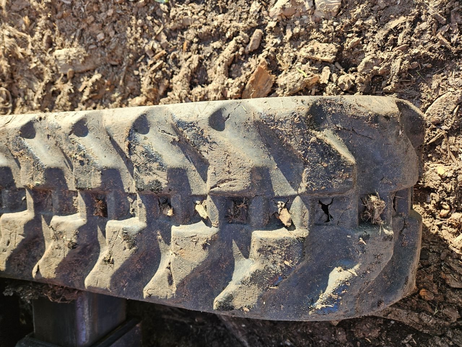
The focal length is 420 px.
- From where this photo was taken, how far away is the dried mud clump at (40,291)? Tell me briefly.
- Approximately 49.0 cm.
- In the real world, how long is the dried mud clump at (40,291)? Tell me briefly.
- About 8.5 cm, I think.
